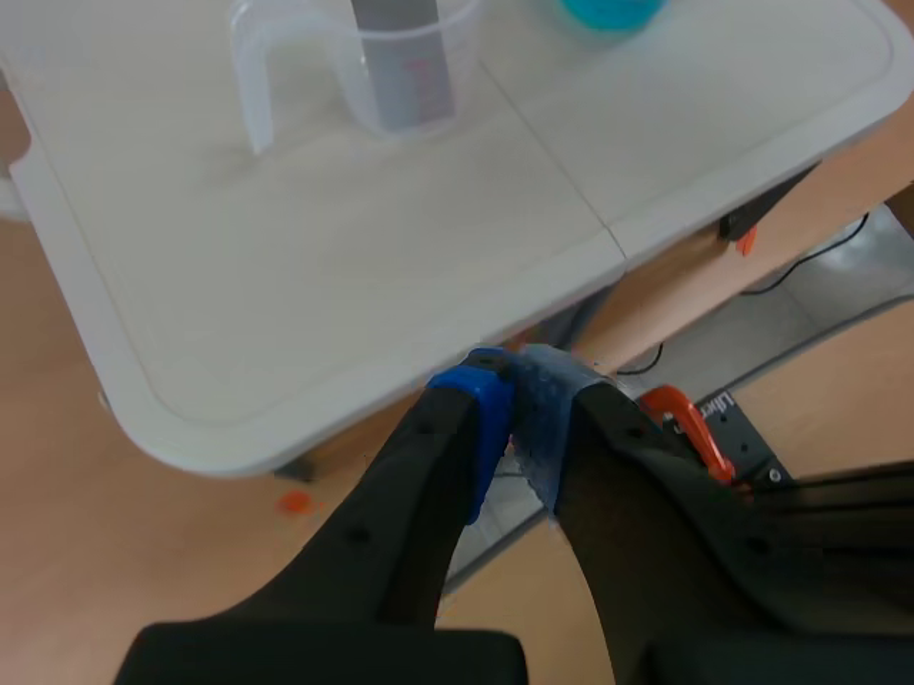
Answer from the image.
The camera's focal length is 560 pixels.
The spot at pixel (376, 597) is 0.213 m above the tabletop.
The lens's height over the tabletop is 0.280 m.
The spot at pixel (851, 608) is 0.219 m above the tabletop.
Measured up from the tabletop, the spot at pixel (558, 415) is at 0.173 m.
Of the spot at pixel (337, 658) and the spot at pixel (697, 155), the spot at pixel (697, 155) is lower.
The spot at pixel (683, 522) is 0.207 m above the tabletop.
